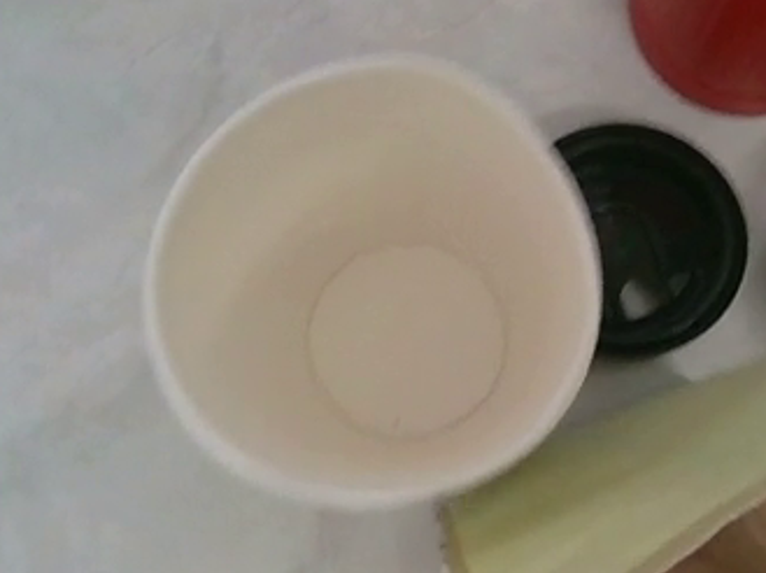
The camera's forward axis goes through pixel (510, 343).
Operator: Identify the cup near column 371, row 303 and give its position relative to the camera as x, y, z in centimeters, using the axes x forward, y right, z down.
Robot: 27.2, -4.1, -1.2
